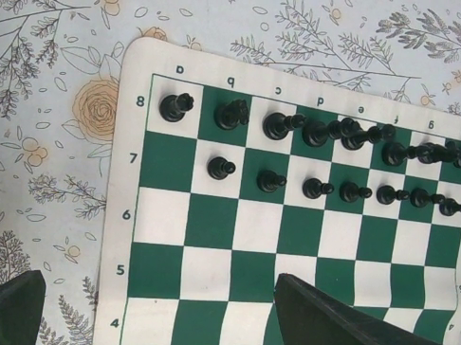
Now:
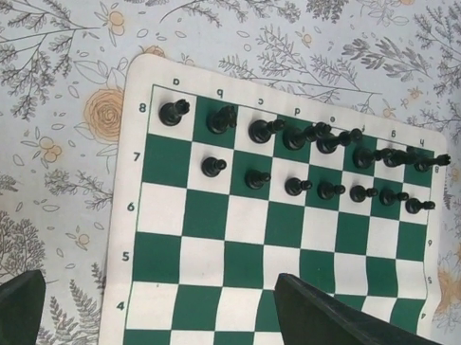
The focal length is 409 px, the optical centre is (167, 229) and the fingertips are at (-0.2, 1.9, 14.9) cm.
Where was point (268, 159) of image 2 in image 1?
[285, 157]
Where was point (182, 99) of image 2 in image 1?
[186, 91]
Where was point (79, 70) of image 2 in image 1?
[66, 58]
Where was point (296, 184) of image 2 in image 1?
[316, 186]
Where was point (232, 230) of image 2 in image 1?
[241, 238]
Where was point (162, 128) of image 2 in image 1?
[163, 124]
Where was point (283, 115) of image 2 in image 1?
[303, 106]
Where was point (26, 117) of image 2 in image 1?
[6, 114]
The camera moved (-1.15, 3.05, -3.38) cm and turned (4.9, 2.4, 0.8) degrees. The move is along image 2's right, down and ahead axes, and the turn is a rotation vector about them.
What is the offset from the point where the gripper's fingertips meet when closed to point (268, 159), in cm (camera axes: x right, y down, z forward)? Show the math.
Same point in image 1: (285, 157)
Lens distortion: small
Corrected for the turn = (285, 157) rotated by (-4.9, -2.4, -0.8) degrees = (265, 192)
Disparity in y = 192 - 159 = 33 px
Pixels from centre = 192 - 229 = -37 px
Depth = (focal length * move down - pixels from centre * move ahead) / disparity = (409 * 3.05 - (-37) * (-3.38)) / 33 = (1247.45 - 125.06) / 33 = 1122.39 / 33 = 34.0 cm
Right of the camera = (x - centre x) * depth / focal length = (268 - 167) * 34.0 / 409 = 8.4 cm
Down from the camera = (y - centre y) * depth / focal length = (159 - 229) * 34.0 / 409 = -5.8 cm
Offset = (right, down, depth) - fingertips = (8.4, -5.8, 34.0) - (-0.2, 1.9, 14.9) = (8.6, -7.7, 19.1) cm
Between the fingers? no
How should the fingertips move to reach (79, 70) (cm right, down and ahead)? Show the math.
Same point in image 1: (66, 58)
Lens distortion: small
Corrected for the turn = (66, 58) rotated by (-4.9, -2.4, -0.8) degrees = (49, 98)
Disparity in x = 49 - 79 = -30 px
Pixels from centre = 49 - 167 = -118 px
Depth = (focal length * move right - pixels from centre * move ahead) / disparity = (409 * (-1.15) - (-118) * (-3.38)) / (-30) = (-470.35 - 398.84) / (-30) = -869.19 / (-30) = 29.0 cm
Right of the camera = (x - centre x) * depth / focal length = (79 - 167) * 29.0 / 409 = -6.2 cm
Down from the camera = (y - centre y) * depth / focal length = (70 - 229) * 29.0 / 409 = -11.3 cm
Offset = (right, down, depth) - fingertips = (-6.2, -11.3, 29.0) - (-0.2, 1.9, 14.9) = (-6.0, -13.2, 14.1) cm
Between the fingers? no
